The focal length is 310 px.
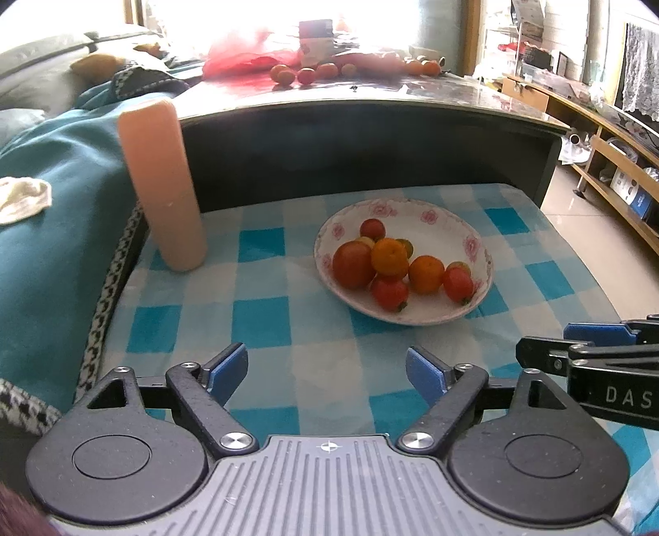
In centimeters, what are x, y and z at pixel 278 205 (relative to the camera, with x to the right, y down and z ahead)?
(-6.7, -9.7, 40.0)

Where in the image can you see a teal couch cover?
(53, 214)

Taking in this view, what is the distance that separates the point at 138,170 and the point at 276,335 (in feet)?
0.640

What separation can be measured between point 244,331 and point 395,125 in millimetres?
293

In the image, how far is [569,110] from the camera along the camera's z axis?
1045 mm

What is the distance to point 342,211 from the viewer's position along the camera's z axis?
1.113 feet

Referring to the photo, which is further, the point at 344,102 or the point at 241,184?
the point at 241,184

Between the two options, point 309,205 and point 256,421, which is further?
point 309,205

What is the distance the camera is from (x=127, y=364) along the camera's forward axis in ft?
0.773

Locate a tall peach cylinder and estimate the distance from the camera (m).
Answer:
(163, 185), 0.242 m

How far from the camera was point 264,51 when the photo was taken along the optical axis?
0.580 m

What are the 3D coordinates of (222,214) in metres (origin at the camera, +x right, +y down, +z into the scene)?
(-0.144, -0.087, 0.394)

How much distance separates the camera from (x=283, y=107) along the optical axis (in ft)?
0.994

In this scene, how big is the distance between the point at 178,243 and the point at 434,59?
75.2cm

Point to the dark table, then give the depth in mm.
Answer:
(370,136), 350 mm

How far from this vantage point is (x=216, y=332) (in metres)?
0.269

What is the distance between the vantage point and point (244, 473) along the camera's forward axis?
0.162ft

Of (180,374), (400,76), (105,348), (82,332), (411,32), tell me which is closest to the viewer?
(180,374)

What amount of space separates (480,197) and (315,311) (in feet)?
1.000

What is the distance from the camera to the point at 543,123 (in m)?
0.329
